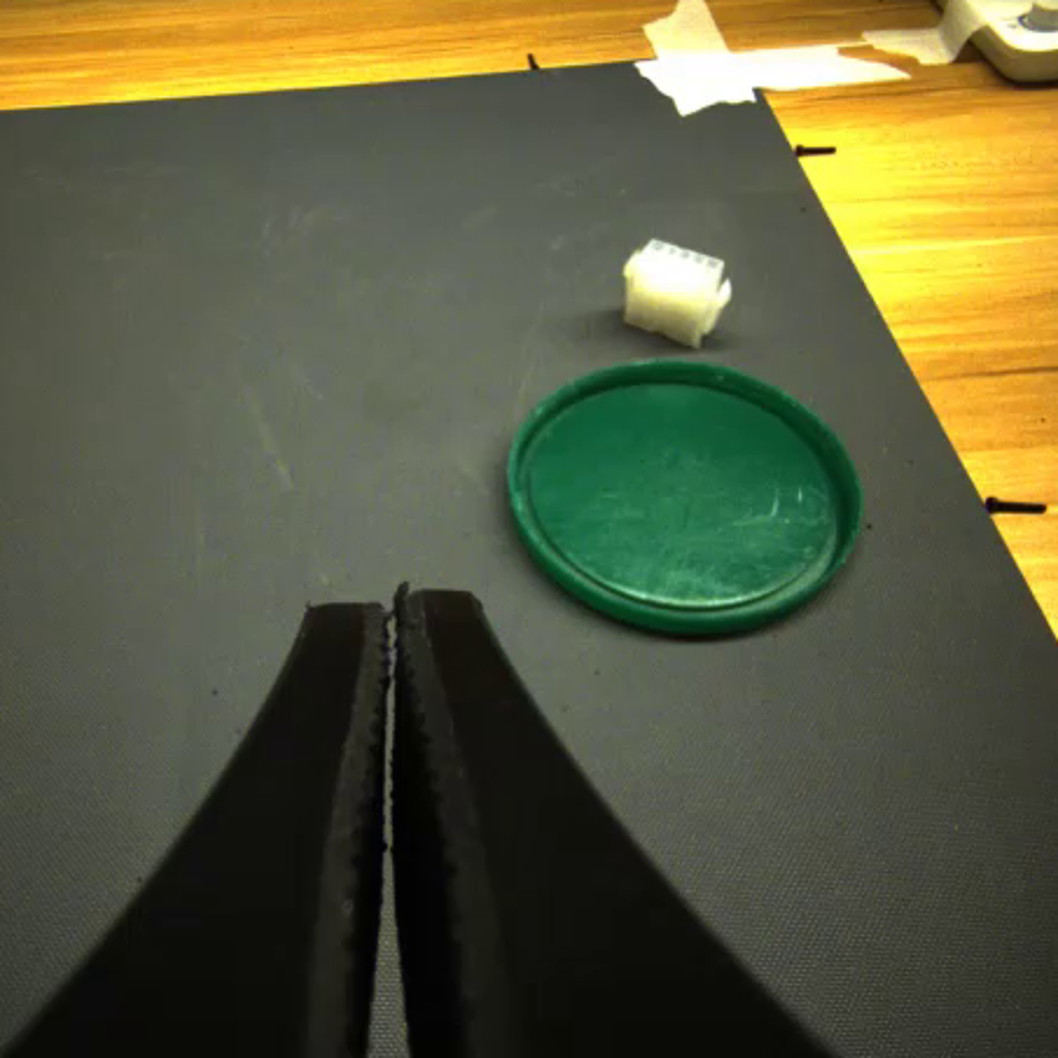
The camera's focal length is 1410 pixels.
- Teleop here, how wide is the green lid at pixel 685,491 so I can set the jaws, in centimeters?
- 8 centimeters
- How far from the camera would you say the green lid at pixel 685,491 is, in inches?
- 13 inches
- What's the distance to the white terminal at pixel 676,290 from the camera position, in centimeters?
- 37 centimeters
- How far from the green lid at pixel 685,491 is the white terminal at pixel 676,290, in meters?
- 0.06 meters
